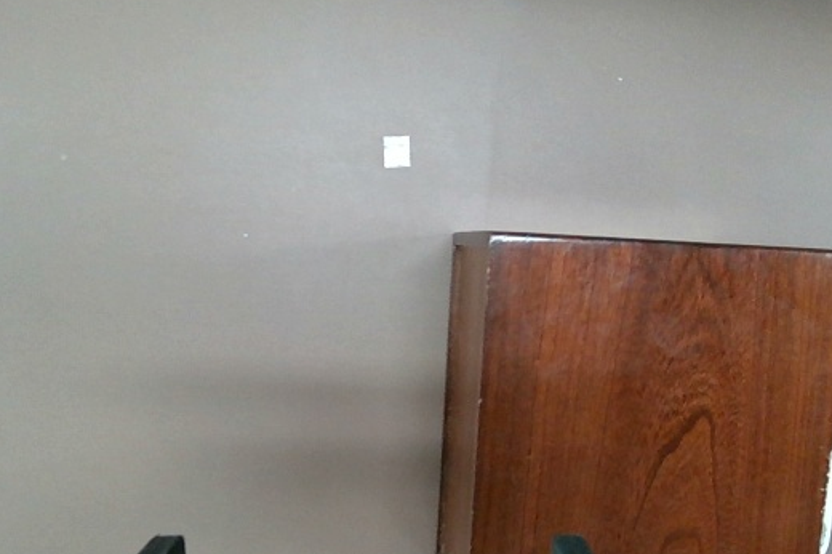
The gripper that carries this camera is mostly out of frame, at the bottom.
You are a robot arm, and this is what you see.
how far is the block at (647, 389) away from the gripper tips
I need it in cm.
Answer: 31.2
